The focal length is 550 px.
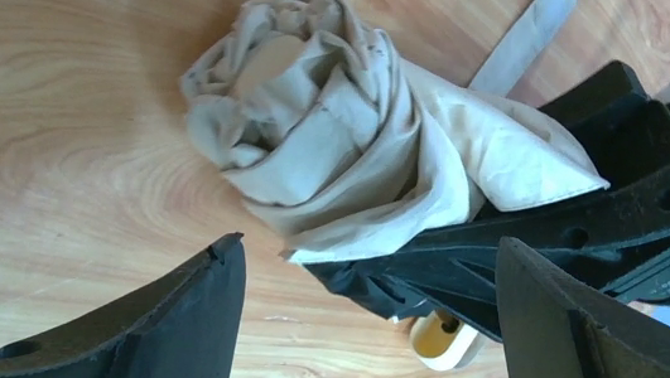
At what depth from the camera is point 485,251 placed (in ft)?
0.63

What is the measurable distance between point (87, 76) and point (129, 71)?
0.038 feet

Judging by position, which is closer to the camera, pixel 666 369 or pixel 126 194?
pixel 666 369

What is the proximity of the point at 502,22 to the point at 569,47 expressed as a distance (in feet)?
0.23

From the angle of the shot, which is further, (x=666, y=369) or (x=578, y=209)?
(x=578, y=209)

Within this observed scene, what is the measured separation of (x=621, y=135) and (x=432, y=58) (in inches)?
3.36

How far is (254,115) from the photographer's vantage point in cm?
15.2

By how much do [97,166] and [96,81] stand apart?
0.088 feet

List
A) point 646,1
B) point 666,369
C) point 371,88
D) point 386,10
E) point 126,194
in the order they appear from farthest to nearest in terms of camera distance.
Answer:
point 646,1 → point 386,10 → point 126,194 → point 371,88 → point 666,369

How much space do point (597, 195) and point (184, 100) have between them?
0.14 m

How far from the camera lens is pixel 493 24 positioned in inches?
10.04

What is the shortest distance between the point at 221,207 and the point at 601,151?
15.0 centimetres

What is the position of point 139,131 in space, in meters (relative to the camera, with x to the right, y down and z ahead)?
(-0.061, -0.018, 0.175)

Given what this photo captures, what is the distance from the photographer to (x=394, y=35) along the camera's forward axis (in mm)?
221

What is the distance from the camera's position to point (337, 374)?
29.7 cm

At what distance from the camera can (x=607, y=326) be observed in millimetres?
84

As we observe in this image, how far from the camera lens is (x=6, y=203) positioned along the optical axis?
0.528ft

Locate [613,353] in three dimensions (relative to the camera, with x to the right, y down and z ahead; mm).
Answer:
(39, 23, 74)

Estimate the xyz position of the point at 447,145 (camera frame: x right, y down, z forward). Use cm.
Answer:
(3.6, -1.4, 17.2)

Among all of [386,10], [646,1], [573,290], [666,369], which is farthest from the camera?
[646,1]

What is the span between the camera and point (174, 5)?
165 mm

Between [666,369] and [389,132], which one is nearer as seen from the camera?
[666,369]

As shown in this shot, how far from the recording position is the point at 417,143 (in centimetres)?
16.8
